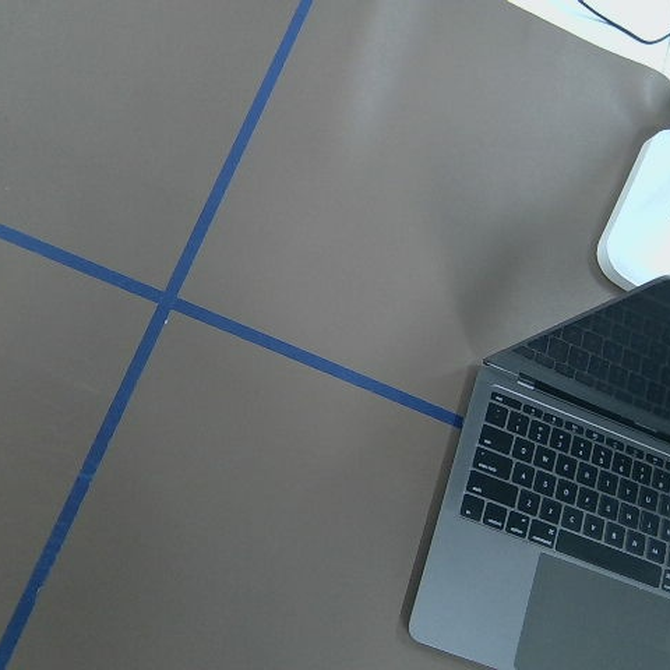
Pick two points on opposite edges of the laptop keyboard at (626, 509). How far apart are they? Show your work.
Real span: about 10.1 cm
Opposite edges: (605, 568), (648, 453)
Span in the image = sqrt((648 - 605)^2 + (568 - 453)^2) = 123 px
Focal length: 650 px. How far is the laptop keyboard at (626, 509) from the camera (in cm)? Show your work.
Depth = focal length * real span / span in the image = 650 * 10.1 / 123 = 53.4 cm
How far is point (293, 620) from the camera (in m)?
0.455
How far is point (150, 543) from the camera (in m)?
0.446
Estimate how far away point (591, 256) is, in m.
0.570
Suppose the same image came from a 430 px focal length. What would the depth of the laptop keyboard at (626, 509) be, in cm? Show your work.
Depth = focal length * real span / span in the image = 430 * 10.1 / 123 = 35.3 cm
